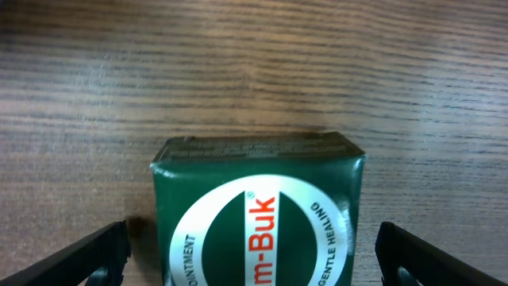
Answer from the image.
How big is the sideways gap from the hand to the green Zam-Buk box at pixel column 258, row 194, and which way, in centimeters?
0.2 centimeters right
What vertical offset, in the gripper frame, lies between the green Zam-Buk box and the gripper's approach axis, in centimeters?
2.5 centimeters up
what is distance of the green Zam-Buk box to the camera
(Unit: centimeters)
~7.7 centimeters
